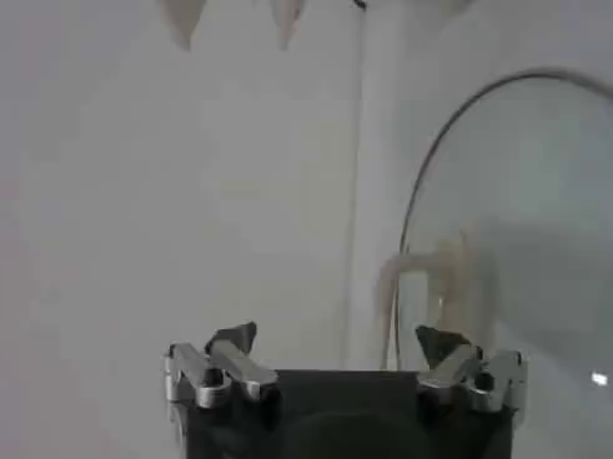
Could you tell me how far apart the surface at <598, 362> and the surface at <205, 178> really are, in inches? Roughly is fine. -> 19 inches
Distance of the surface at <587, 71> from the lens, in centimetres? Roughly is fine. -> 17 centimetres
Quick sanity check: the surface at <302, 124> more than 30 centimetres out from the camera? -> Yes
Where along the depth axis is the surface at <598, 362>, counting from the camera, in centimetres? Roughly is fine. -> 17 centimetres
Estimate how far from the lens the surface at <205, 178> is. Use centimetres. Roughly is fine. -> 56 centimetres
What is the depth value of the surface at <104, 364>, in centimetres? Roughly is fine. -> 58 centimetres
